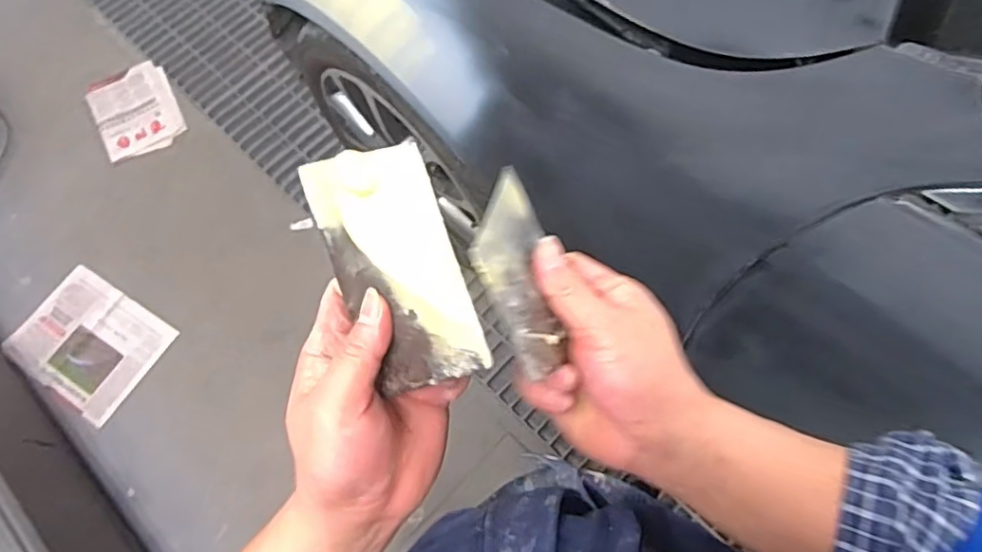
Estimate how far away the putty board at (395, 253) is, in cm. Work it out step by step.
Opposite edges: (354, 149), (436, 384)
Actual size: about 11.5 cm
Apparent size = sqrt((436 - 354)^2 + (384 - 149)^2) = 249 px
Focal length: about 630 px
Distance = focal length * actual size / apparent size = 630 * 11.5 / 249 = 29.1 cm
